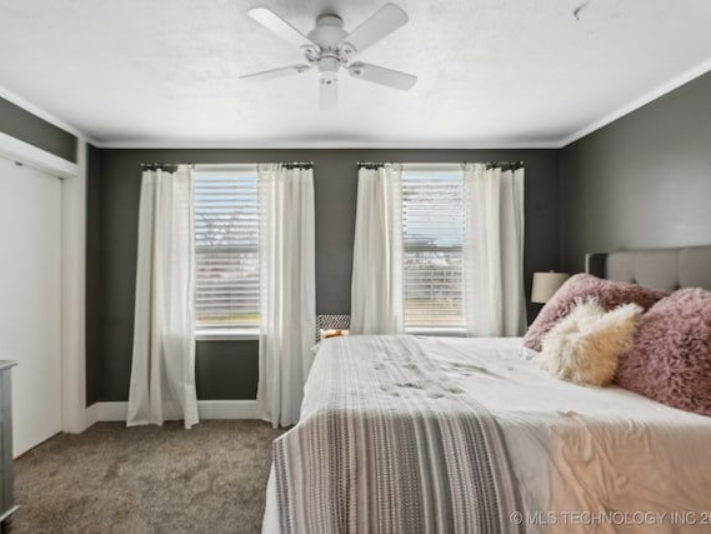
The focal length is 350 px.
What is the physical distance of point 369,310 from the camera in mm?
3079

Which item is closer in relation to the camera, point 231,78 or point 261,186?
point 231,78

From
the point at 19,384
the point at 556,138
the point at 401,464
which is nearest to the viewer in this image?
the point at 401,464

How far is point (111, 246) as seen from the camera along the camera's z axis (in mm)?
3081

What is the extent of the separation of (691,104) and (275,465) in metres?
2.93

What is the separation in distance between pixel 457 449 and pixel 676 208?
224 centimetres

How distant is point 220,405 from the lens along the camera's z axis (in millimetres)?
3085

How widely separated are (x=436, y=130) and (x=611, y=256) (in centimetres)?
159

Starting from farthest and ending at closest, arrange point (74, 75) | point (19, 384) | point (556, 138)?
point (556, 138) > point (19, 384) > point (74, 75)

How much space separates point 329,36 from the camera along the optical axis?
1558 millimetres

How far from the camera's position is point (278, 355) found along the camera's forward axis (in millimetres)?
3003

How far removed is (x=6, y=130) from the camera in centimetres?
215

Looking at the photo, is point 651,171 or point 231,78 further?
point 651,171

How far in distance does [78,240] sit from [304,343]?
2.07 m

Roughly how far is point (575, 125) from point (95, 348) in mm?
4483

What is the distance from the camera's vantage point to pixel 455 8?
1533 millimetres

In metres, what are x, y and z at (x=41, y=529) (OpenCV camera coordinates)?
(-1.64, 1.37, 1.75)

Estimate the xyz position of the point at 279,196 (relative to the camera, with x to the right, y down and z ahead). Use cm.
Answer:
(-68, -62, 307)

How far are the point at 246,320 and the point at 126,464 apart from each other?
4.39 ft

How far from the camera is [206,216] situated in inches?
124

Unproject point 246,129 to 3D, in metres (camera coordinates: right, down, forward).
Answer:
(-0.89, -1.12, 2.81)

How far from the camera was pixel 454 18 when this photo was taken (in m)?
1.60

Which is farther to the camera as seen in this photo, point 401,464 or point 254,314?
point 254,314
